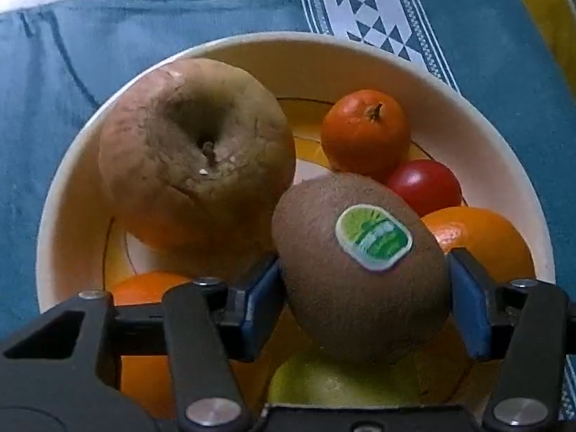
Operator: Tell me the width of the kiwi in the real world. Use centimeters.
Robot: Approx. 4.4 centimetres.
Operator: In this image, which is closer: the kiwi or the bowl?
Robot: The kiwi.
